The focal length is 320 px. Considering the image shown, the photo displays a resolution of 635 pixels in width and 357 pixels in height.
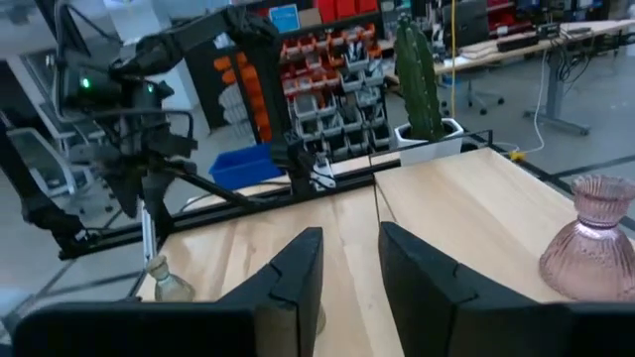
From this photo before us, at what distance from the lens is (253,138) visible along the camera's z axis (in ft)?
10.681

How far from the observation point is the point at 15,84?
3.952 metres

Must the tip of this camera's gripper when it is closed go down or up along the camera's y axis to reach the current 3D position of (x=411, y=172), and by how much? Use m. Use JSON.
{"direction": "up", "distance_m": 0.036}

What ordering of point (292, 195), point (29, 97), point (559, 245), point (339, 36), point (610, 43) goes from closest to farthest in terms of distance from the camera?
point (559, 245) → point (292, 195) → point (339, 36) → point (610, 43) → point (29, 97)

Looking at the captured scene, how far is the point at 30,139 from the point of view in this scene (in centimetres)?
300.4

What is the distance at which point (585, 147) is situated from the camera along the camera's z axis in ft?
7.801

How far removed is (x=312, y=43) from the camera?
7.554 ft

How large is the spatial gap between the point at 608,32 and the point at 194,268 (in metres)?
3.269

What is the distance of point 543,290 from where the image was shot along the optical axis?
0.274m

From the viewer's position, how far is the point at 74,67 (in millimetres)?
405

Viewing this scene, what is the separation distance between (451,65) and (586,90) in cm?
216.6

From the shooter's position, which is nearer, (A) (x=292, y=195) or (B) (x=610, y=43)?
(A) (x=292, y=195)

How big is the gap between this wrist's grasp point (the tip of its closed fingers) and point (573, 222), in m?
0.257

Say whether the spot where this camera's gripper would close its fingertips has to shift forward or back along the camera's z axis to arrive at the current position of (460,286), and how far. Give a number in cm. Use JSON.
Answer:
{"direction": "back", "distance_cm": 4.6}

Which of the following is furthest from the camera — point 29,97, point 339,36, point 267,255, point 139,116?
point 29,97

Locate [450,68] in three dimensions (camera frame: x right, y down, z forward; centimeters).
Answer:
(92.4, -79.8, 224.5)

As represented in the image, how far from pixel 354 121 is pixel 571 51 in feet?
6.076

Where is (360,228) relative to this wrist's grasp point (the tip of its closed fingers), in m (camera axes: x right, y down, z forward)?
(0.075, 0.076, 0.558)

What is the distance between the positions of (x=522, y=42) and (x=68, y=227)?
3.023 meters

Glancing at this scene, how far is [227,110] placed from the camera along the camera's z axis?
2.918 metres

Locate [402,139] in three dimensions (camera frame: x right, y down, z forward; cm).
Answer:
(17.5, -9.1, 67.6)

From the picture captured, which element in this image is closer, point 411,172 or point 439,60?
point 411,172

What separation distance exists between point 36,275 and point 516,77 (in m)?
5.520

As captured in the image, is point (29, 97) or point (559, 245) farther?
point (29, 97)

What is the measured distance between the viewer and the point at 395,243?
0.284ft

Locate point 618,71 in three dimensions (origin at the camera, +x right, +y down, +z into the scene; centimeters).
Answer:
(340.9, -126.3, 363.4)

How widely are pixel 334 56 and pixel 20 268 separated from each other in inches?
115.21
